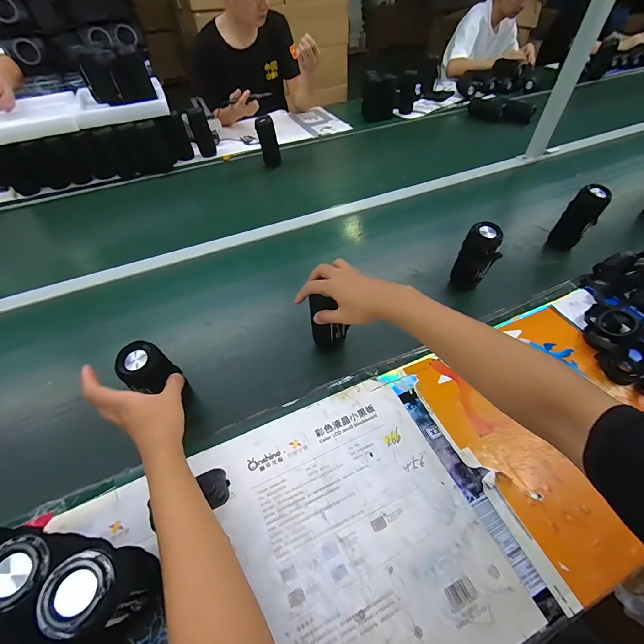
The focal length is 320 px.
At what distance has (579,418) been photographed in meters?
0.323

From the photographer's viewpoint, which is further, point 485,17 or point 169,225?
point 485,17

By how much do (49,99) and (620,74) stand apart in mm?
2756

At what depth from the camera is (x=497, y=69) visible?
1.606 metres

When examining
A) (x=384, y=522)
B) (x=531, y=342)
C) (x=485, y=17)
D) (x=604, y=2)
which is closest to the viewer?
(x=384, y=522)

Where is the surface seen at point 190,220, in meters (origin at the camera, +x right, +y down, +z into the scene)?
(-0.548, -0.424, 1.337)

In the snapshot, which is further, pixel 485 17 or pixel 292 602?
pixel 485 17

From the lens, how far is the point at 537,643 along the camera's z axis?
366 mm

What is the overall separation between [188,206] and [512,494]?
4.490 feet

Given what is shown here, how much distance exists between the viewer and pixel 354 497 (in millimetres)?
465

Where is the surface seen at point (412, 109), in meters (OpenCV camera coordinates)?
(0.426, -0.999, 1.501)

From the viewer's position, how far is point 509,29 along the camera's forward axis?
6.219 feet

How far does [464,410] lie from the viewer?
0.539 m

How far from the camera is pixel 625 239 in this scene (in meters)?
0.991

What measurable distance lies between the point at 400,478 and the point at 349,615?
17.4 cm

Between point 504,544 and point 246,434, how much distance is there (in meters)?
0.395

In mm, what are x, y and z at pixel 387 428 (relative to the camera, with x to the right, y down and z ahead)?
(108, 175, 525)

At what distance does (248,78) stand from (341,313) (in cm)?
152.6

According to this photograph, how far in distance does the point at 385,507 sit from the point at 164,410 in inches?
13.14

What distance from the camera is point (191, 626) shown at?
298mm

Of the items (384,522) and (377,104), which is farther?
(377,104)

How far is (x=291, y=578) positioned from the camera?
1.341 feet

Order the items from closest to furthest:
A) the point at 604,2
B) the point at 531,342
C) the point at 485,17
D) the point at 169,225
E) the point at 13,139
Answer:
the point at 531,342 → the point at 604,2 → the point at 13,139 → the point at 169,225 → the point at 485,17
